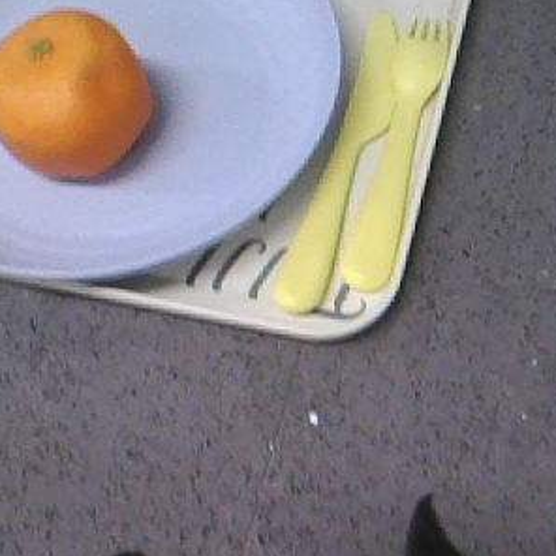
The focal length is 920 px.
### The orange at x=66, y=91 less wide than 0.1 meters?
Yes.

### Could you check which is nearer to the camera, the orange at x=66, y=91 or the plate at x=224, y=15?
orange

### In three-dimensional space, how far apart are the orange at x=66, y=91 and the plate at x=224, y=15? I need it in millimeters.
124

